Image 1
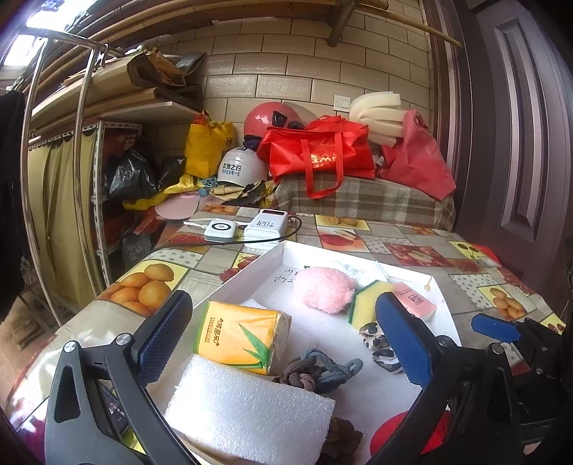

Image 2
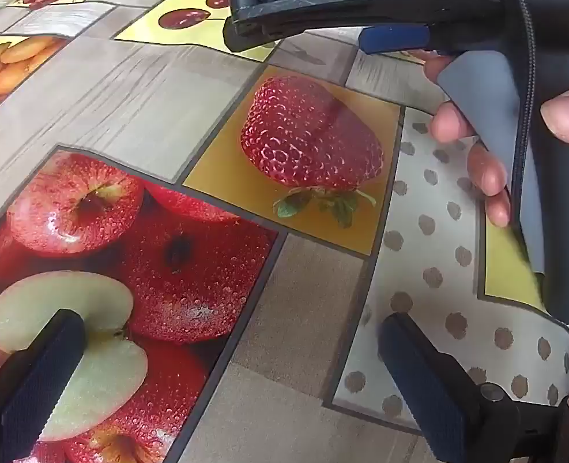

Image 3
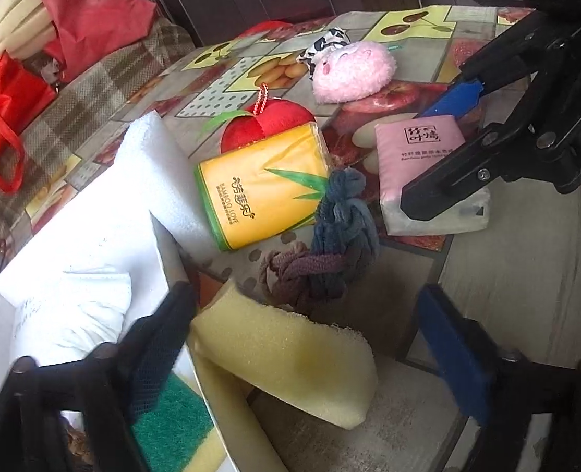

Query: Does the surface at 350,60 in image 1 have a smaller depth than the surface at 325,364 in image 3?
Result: No
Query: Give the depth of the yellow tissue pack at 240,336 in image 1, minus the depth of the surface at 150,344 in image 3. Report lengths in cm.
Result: 6.8 cm
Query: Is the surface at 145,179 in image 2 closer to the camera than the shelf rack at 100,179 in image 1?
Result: Yes
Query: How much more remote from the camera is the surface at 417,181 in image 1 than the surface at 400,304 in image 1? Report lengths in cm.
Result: 60.4 cm
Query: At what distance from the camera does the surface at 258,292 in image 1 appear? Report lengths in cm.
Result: 28.0 cm
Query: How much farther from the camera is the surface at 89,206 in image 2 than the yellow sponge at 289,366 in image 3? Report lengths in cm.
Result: 4.3 cm
